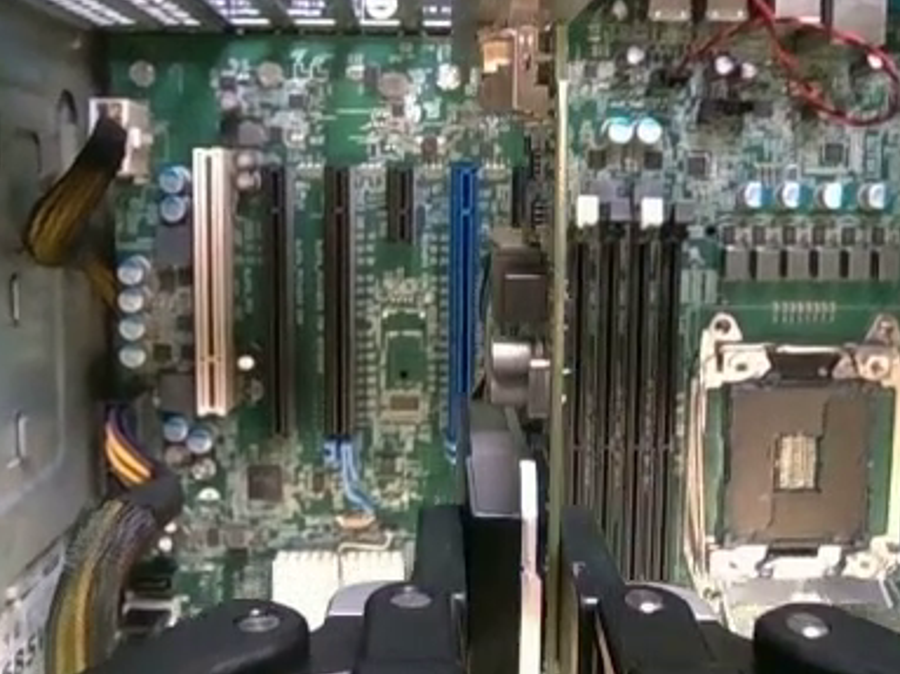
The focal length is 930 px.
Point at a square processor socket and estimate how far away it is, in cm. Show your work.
Pixel: (795, 437)
Opposite edges: (802, 386), (802, 543)
Apparent span = 543 - 386 = 157 px
Physical span ≈ 5.5 cm
Distance = focal length × physical span / apparent span = 930 × 5.5 / 157 = 32.6 cm
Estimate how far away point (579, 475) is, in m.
0.312
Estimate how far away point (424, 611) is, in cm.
10.8
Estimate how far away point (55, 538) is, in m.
0.279
